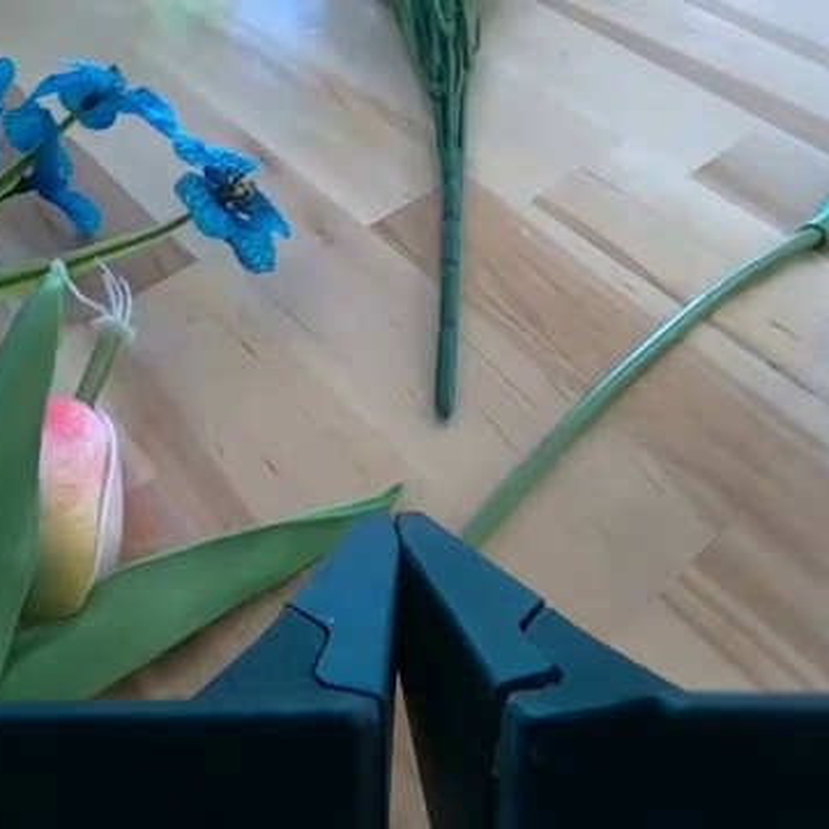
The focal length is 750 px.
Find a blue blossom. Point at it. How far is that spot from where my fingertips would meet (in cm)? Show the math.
Where the fingertips would meet: pixel (405, 545), depth: about 10.9 cm
Blue blossom: pixel (31, 127), depth: about 19.2 cm
Forward = object depth - fingertip depth = 19.2 - 10.9 = 8.3 cm
Right of the fingertips: about -8.8 cm
Down from the fingertips: about -9.3 cm
Straight-line distance = sqrt(forward^2 + right^2 + down^2) = sqrt(8.3^2 + (-8.8)^2 + (-9.3)^2) = 15.3 cm
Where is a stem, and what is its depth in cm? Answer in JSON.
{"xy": [691, 314], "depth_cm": 19.0}
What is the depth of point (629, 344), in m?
0.186
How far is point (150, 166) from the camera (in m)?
0.225
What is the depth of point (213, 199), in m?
0.168
